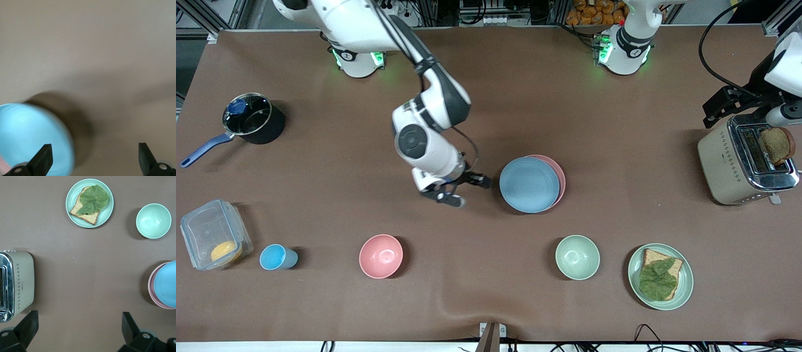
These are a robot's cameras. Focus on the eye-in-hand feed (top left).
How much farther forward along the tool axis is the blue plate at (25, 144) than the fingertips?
~15.8 cm.
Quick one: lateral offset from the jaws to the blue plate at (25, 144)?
Left 16.8 cm.
